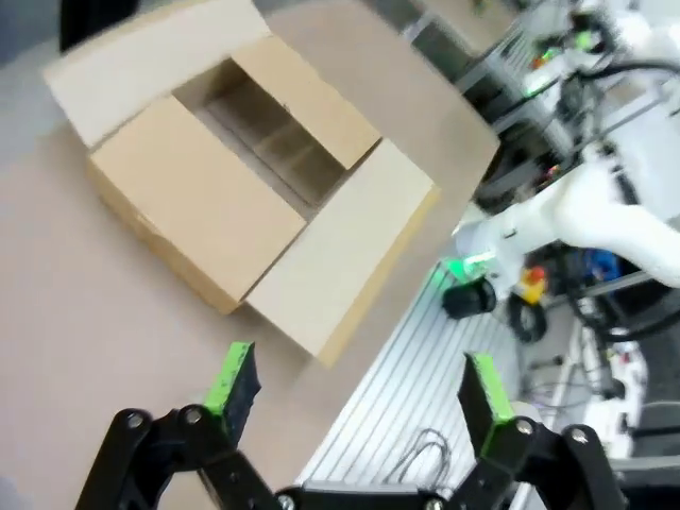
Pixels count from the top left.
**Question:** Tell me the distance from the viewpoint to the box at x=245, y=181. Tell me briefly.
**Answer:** The camera is separated from the box at x=245, y=181 by 17.2in.

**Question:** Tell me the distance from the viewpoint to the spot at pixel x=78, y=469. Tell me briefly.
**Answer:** The camera is separated from the spot at pixel x=78, y=469 by 13.7in.

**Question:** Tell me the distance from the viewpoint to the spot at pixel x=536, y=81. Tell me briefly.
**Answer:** The camera is separated from the spot at pixel x=536, y=81 by 58.9in.

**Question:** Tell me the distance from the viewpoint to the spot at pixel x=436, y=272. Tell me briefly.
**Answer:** The camera is separated from the spot at pixel x=436, y=272 by 34.8in.

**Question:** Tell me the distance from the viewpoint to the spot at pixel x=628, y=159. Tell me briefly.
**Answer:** The camera is separated from the spot at pixel x=628, y=159 by 57.4in.

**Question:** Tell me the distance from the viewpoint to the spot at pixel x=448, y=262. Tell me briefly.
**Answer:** The camera is separated from the spot at pixel x=448, y=262 by 36.0in.

